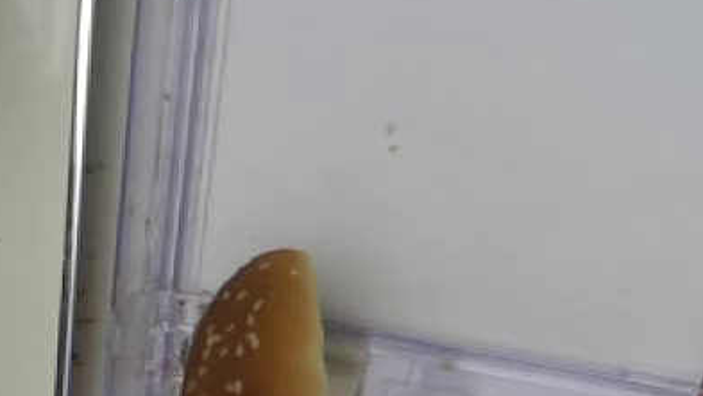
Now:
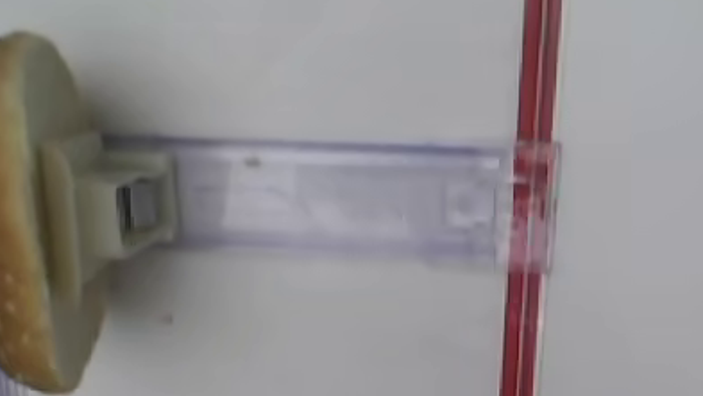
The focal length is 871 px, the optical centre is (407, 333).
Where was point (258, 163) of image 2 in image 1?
[452, 368]
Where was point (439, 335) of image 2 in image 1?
out of view
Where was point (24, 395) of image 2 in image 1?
out of view
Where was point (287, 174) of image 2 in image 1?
[475, 382]
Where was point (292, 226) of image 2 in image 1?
out of view
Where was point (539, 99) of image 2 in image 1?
out of view
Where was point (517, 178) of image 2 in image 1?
out of view
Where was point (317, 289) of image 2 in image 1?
out of view
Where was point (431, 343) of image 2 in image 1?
out of view
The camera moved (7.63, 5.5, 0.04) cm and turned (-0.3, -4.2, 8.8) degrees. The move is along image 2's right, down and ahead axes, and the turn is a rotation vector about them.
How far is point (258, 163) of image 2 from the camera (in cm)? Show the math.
Same point in image 1: (452, 368)
Lens distortion: small
Corrected for the turn = (452, 368) rotated by (0.3, 4.2, -8.8) degrees = (521, 351)
Parallax in x = 521 − 258 = 263 px
Pixels from centre = 521 − 407 = 114 px
Depth = (focal length × move right − pixels from centre × move ahead) / parallax = (871 × 7.63 − 114 × 0.04) / 263 = (6645.73 − 4.56) / 263 = 6641.17 / 263 = 25.3 cm
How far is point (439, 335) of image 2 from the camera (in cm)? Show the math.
Same point in image 1: out of view, so can't triangulate
Depth by eye ≈ 26.9 cm
